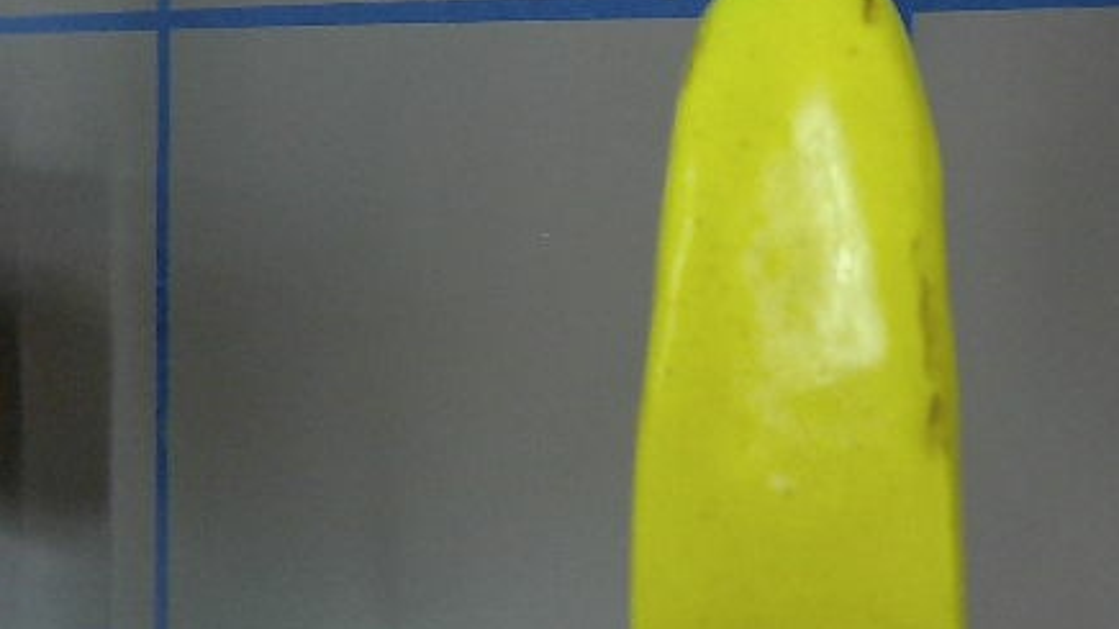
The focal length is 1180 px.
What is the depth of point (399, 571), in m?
0.543
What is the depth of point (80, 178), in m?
0.654
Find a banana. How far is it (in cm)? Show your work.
Location: (799, 571)
Opposite edges: (648, 354), (953, 354)
Apparent span = 953 - 648 = 305 px
Physical span: about 3.4 cm
Depth = focal length * physical span / apparent span = 1180 * 3.4 / 305 = 13.2 cm
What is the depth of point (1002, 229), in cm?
40.0
